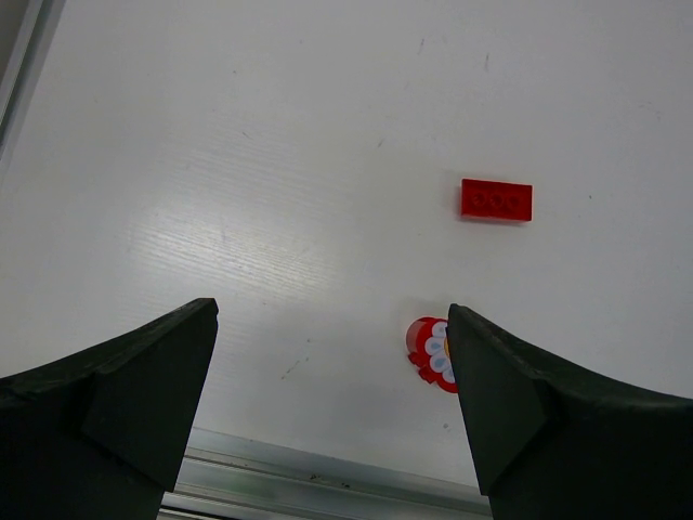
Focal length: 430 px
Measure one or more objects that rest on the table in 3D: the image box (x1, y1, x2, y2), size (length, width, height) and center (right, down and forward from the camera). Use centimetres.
red toy brick: [461, 179, 533, 222]; [6.2, 3.2, 2.1]; [12.9, -5.1, 37.4] cm

